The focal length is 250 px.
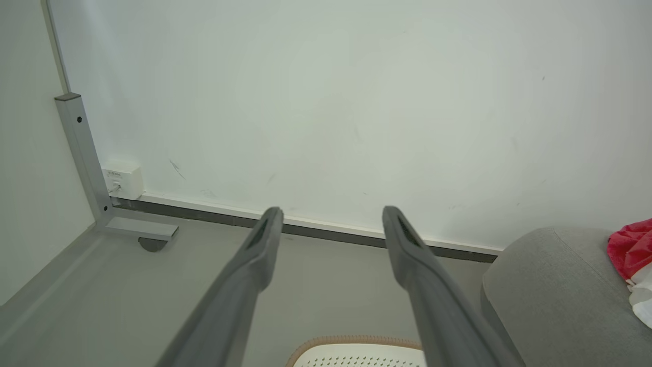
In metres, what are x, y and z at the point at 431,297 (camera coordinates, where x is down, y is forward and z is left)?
(0.028, 0.067, -0.028)

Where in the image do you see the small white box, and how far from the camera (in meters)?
(123,179), 0.635 meters

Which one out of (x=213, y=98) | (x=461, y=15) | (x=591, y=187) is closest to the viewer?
(x=461, y=15)

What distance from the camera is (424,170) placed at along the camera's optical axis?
2.248 ft

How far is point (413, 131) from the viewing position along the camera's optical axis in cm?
62.7

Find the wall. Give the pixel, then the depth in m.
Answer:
(326, 101), 0.586 m

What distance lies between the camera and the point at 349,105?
59.1 centimetres

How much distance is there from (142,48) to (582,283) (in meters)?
0.99

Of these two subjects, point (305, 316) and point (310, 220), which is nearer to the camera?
point (305, 316)

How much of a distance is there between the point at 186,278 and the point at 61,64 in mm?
500

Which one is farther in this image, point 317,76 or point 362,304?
point 362,304

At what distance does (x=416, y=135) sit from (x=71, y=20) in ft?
2.71

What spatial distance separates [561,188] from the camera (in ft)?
2.36

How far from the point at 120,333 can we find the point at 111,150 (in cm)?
46.4

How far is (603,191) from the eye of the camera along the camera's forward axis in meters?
0.72

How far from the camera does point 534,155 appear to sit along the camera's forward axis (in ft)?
2.17

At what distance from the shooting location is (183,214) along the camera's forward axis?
73.9cm

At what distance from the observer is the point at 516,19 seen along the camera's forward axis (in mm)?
496

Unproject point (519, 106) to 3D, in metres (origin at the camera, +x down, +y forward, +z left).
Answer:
(-0.219, 0.593, -0.471)
